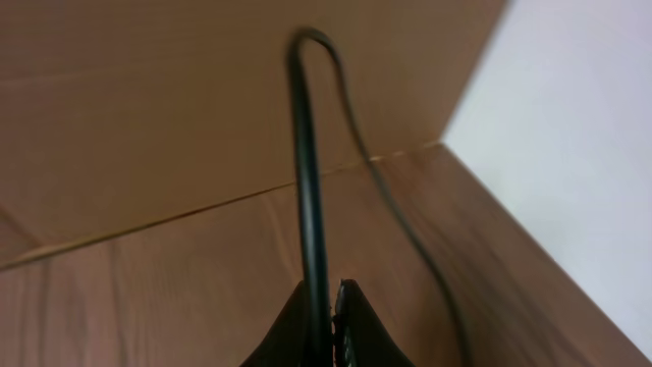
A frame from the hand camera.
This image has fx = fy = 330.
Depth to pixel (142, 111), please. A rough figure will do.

32 cm

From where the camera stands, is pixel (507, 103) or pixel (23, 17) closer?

pixel (23, 17)

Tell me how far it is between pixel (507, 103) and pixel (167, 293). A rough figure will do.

50 cm

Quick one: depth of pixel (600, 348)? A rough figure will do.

39 cm

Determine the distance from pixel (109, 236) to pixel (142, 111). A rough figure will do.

19 cm

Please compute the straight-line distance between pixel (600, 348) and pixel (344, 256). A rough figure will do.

32 cm

